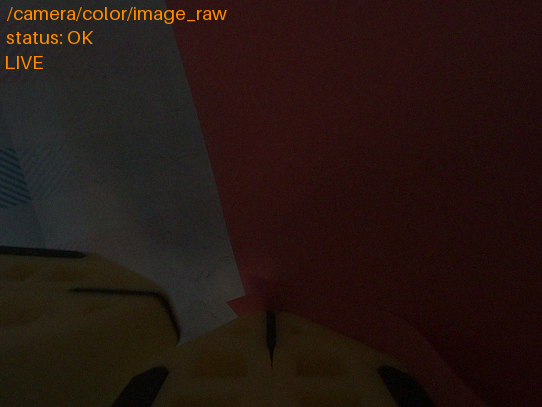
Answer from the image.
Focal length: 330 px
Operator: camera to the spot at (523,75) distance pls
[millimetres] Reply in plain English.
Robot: Looks like 39 mm.
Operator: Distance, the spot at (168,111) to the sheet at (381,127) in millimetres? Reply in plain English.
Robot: 74 mm or so.
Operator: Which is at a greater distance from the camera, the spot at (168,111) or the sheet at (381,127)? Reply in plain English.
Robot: The spot at (168,111) is more distant.
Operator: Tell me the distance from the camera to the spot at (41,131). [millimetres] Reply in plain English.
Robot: Estimated at 268 mm.
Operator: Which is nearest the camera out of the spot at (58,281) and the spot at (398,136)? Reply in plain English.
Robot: I'd say the spot at (398,136).
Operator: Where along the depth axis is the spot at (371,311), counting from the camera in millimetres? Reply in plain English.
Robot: The camera is 67 mm from the spot at (371,311).
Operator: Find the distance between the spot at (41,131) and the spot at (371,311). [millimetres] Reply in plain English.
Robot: About 298 mm apart.
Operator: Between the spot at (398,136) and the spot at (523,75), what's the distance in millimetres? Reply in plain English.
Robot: Straight line: 17 mm.
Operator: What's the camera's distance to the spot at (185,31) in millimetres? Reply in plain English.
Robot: It's 86 mm away.
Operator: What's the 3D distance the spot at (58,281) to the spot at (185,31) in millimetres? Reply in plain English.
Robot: About 74 mm.
